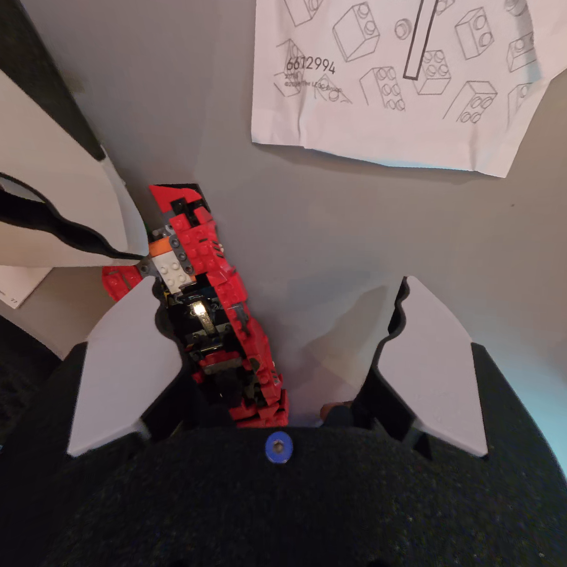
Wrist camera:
- Find the distance between the surface at (507, 109) and the camera.
- 11.2 centimetres
- Checking: how far is the surface at (528, 135) from my camera right now?
- 12.0 centimetres
- 10 centimetres: is the surface at (401, 251) farther than that from the camera? Write 1 for yes and 0 for no.
- 1
- Estimate how far from the lens the surface at (163, 137) is.
- 12.4 centimetres
- Tell me the distance from the viewpoint to the surface at (180, 120).
- 12.0 centimetres
- From where this photo was taken, how far away is the surface at (320, 144)?
- 11.7 centimetres
- If I drew a straight line from the surface at (320, 144) to the surface at (541, 168), how long would it be?
- 12.0 centimetres
